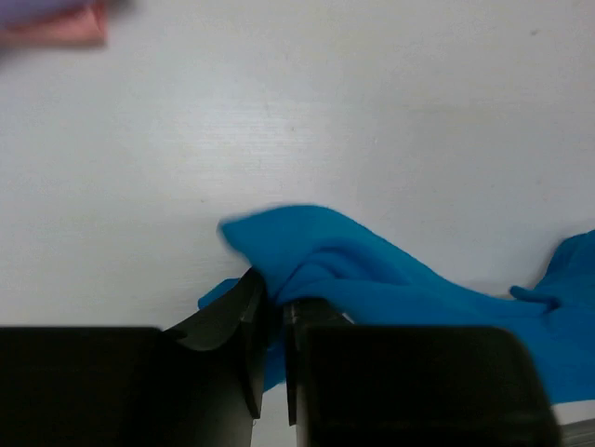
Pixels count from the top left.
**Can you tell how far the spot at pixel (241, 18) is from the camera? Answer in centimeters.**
36.7

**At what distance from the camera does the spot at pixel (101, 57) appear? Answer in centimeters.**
34.0

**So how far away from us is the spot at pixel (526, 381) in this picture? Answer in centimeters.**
3.1

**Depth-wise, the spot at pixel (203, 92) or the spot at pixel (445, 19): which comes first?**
spot at pixel (203, 92)

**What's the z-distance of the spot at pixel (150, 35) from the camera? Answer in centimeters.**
34.9

